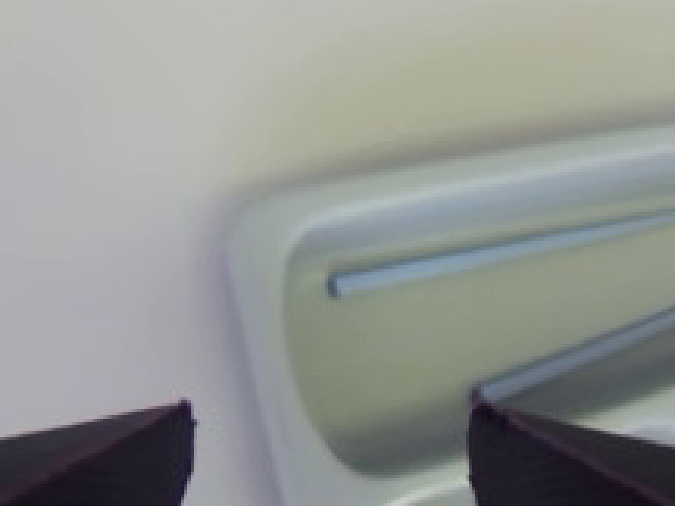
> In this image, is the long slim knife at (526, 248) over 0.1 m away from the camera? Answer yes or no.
yes
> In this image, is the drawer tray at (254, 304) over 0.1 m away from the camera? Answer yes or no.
yes
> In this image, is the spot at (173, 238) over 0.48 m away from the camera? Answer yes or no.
no
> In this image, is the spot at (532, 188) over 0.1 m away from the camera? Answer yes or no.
yes
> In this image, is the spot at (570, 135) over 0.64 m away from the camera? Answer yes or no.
no
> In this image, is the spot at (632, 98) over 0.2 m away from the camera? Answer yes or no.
yes
